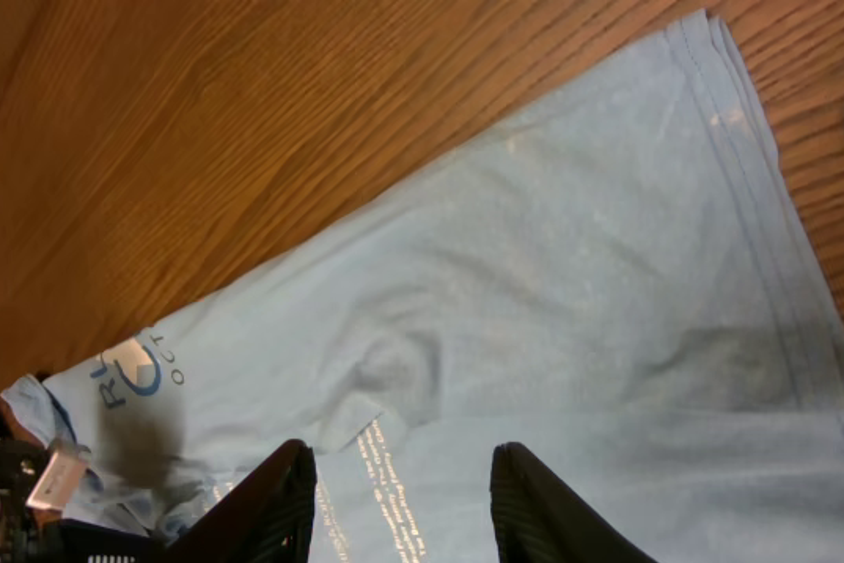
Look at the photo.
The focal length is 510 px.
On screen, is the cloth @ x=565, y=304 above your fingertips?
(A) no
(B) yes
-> B
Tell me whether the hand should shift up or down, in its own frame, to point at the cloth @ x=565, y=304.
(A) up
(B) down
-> B
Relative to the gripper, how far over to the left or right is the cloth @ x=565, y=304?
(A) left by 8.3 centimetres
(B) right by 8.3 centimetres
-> B
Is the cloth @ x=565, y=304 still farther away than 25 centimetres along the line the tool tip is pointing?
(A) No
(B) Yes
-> A
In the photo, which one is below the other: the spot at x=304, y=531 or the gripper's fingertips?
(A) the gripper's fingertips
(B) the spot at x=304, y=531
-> B
